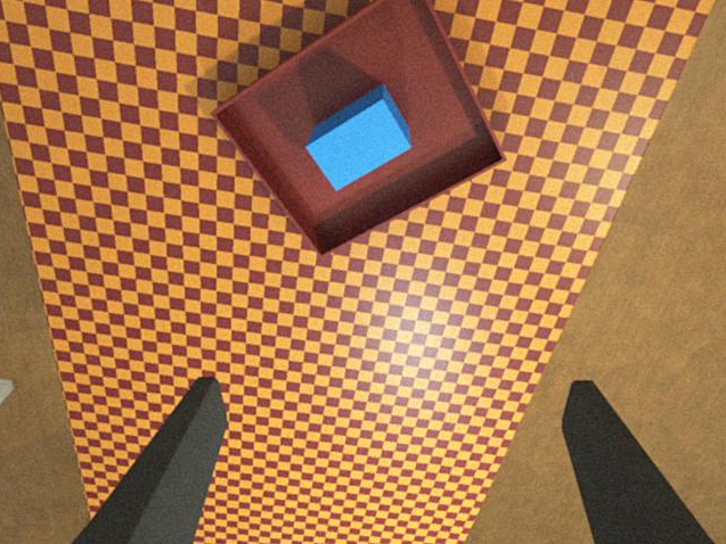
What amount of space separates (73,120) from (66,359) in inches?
11.23

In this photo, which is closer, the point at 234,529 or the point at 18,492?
the point at 234,529

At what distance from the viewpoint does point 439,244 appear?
0.488m

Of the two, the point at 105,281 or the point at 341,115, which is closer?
the point at 341,115

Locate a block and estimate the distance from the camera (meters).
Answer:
[359,138], 0.380 meters

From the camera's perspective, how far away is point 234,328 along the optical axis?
0.554 m

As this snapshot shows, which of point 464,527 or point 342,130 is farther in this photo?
point 464,527

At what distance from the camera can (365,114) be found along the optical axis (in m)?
0.371

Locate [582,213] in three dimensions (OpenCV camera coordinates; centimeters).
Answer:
(20.4, -5.5, 46.5)

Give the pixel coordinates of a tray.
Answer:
[342,79]

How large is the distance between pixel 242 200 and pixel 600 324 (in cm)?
136.7

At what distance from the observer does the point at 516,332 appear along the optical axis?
0.541 meters

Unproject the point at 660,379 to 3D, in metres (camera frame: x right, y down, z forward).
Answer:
(0.978, 0.354, 1.637)

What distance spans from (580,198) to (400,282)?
187 millimetres

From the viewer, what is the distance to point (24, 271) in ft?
4.962

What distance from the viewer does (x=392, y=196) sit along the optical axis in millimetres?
461

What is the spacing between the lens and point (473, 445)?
0.639 metres

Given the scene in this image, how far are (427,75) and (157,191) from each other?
0.263 m

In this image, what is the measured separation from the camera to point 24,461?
1978mm
